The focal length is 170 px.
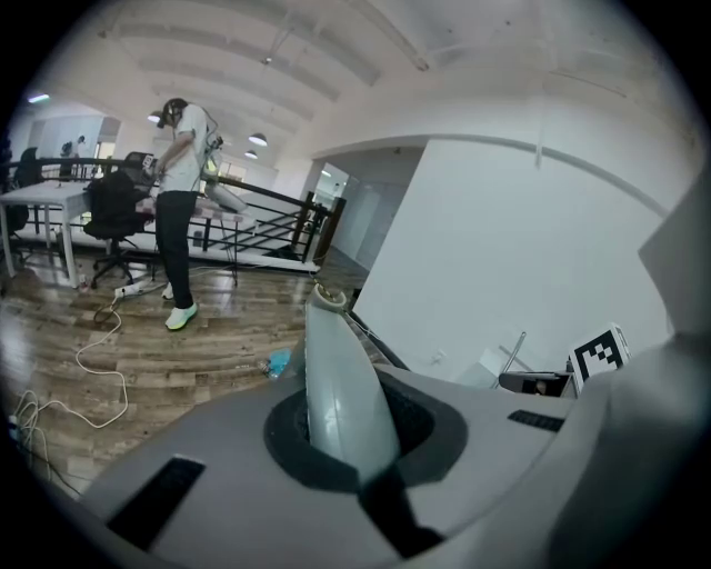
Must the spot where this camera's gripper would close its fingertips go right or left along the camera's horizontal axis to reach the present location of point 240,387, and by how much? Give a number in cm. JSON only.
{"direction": "left", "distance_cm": 68.2}

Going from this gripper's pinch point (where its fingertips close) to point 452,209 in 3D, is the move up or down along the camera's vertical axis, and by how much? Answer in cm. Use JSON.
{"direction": "up", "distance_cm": 65.6}

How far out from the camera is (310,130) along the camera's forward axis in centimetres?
366.6

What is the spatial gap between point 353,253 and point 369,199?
174.2 cm

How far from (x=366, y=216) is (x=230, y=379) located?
4.910 m

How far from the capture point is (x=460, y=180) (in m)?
1.151

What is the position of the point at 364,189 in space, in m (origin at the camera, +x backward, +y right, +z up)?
(-4.961, 0.250, 2.988)

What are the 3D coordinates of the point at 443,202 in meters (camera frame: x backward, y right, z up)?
(-1.263, 0.739, 0.684)

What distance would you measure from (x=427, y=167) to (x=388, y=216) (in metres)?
2.964

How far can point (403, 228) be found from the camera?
154.5 cm

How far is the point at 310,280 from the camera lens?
8.101 ft

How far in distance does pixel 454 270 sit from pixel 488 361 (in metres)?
0.693

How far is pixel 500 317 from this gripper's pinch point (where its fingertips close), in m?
1.268

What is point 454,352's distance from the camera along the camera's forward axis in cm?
111.4

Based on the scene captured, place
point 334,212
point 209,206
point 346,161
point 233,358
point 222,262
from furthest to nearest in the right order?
point 346,161 > point 334,212 > point 222,262 > point 209,206 > point 233,358

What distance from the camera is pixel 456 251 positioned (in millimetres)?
1183

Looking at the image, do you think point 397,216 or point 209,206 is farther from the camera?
point 397,216

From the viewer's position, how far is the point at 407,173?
349.8 centimetres

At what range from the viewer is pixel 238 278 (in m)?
1.711

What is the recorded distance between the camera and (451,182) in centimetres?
120.9

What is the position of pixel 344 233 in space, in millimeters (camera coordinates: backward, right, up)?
(-5432, -403, 1625)

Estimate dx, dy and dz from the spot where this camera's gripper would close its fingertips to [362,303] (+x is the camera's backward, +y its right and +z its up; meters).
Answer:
(-1.751, 0.055, -0.183)

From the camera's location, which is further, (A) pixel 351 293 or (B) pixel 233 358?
(A) pixel 351 293

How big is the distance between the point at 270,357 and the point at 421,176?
2027 mm

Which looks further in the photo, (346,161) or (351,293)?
(346,161)

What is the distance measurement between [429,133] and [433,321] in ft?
5.949

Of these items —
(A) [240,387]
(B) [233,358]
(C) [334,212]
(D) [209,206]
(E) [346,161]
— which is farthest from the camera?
(E) [346,161]
